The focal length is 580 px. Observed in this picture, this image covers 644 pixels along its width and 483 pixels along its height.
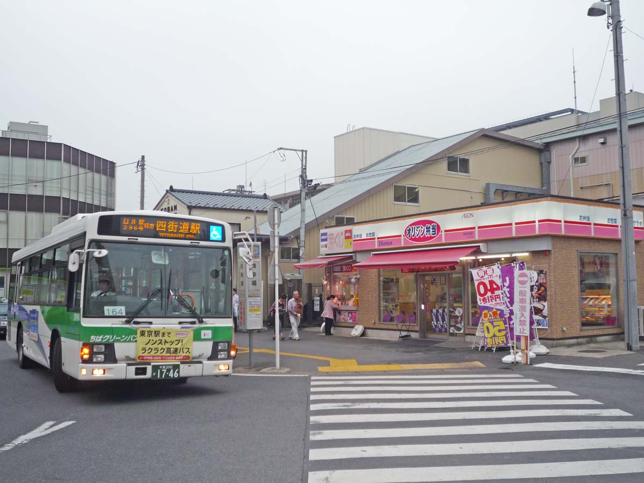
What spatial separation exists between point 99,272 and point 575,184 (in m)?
27.1

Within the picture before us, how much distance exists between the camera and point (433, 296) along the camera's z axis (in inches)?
818

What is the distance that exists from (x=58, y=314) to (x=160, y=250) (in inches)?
104

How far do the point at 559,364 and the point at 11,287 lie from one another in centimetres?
1547

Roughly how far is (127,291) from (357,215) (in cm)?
2164

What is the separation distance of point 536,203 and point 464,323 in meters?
4.71

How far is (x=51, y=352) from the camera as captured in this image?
11250mm

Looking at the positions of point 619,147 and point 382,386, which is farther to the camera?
point 619,147

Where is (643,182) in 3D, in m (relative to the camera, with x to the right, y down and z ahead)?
(14.59, -2.66, 26.52)

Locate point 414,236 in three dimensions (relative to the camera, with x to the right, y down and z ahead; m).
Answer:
(3.38, -0.17, 21.38)

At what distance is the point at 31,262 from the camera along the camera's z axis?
47.0 feet

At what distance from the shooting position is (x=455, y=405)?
913cm

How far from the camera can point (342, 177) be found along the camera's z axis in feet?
126

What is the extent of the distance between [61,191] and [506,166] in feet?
108

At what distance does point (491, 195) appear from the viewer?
31.5 metres

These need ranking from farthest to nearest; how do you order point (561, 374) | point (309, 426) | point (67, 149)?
1. point (67, 149)
2. point (561, 374)
3. point (309, 426)

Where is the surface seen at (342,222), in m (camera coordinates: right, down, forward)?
(1.08, -0.99, 30.50)

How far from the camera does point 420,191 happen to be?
3111cm

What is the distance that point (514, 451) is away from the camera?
644 cm

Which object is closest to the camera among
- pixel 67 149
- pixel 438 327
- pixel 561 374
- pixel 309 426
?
pixel 309 426

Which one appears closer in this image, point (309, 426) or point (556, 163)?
point (309, 426)

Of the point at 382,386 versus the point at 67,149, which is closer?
the point at 382,386

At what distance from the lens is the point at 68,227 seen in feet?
37.3
